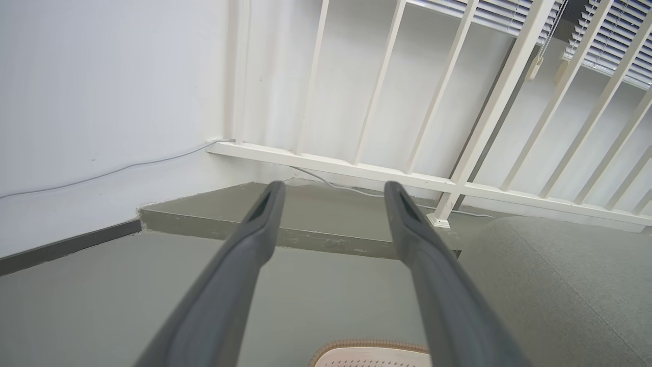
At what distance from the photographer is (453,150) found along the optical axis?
110.1cm

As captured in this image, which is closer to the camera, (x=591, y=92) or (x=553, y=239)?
(x=553, y=239)

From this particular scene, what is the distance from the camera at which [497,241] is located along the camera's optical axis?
0.572 meters

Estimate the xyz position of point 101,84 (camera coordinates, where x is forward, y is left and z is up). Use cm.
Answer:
(51.4, 47.9, 19.4)

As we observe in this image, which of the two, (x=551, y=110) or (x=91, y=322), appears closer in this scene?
(x=91, y=322)

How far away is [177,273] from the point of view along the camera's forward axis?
63.6cm

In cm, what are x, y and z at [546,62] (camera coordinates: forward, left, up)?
(86.0, -80.0, 40.5)

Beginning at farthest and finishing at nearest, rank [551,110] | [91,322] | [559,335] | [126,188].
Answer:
1. [551,110]
2. [126,188]
3. [91,322]
4. [559,335]

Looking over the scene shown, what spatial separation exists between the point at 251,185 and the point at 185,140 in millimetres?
301

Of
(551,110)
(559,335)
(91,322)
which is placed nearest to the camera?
(559,335)

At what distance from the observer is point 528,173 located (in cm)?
100.2

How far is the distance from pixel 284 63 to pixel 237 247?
848 mm

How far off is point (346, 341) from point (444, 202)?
67.3 cm

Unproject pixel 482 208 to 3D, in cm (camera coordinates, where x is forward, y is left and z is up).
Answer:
(116.2, -74.3, -15.8)

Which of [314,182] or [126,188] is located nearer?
[126,188]

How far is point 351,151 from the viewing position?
3.533ft

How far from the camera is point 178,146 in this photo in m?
0.695

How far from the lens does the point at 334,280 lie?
2.360 feet

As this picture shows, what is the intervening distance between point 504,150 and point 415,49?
1.856ft

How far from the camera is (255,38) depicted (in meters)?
0.704

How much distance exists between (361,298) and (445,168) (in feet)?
2.438

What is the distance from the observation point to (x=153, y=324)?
517mm

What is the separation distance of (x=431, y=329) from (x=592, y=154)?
1.352 metres
